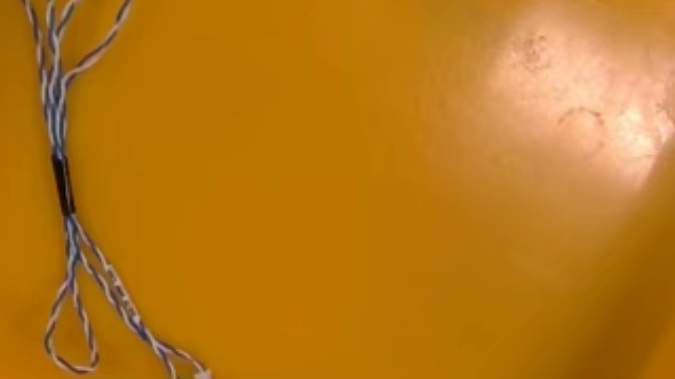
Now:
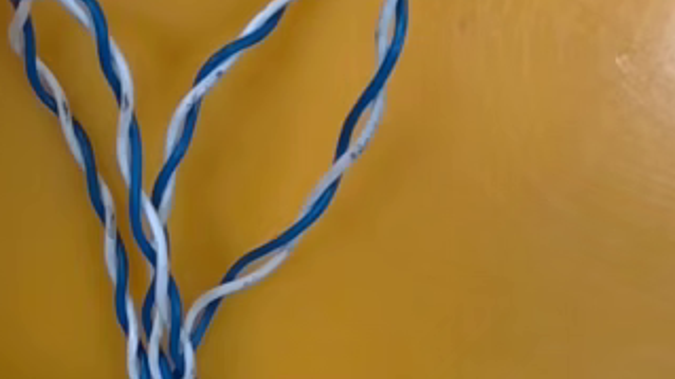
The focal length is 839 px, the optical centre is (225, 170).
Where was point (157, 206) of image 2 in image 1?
[58, 36]
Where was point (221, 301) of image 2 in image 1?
[76, 74]
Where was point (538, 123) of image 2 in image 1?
[186, 24]
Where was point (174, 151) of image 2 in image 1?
[65, 17]
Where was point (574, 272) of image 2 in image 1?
[196, 76]
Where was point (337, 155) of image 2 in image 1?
[115, 23]
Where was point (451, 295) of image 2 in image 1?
[155, 80]
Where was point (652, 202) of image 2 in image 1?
[222, 54]
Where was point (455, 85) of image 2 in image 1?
[160, 8]
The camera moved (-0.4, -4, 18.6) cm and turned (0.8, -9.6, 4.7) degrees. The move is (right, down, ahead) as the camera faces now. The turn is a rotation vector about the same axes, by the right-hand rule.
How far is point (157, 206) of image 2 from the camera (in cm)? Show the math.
In image 1: (58, 36)
Lens distortion: small
Without the rotation = (58, 36) rotated by (-0.8, 9.6, -4.7) degrees = (191, 59)
Shift in y = 59 - 206 = -147 px
Pixels from centre = 59 - 170 = -111 px
Depth = (focal length * move down - pixels from centre * move ahead) / shift = (839 * (-4) - (-111) * 18.6) / (-147) = (-3356 - (-2064.6)) / (-147) = -1291.4 / (-147) = 8.8 cm
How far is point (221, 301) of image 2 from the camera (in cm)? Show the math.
In image 1: (76, 74)
Lens distortion: small
Without the rotation = (76, 74) rotated by (-0.8, 9.6, -4.7) degrees = (211, 94)
Shift in y = 94 - 301 = -207 px
Pixels from centre = 94 - 170 = -76 px
Depth = (focal length * move down - pixels from centre * move ahead) / shift = (839 * (-4) - (-76) * 18.6) / (-207) = (-3356 - (-1413.6)) / (-207) = -1942.4 / (-207) = 9.4 cm
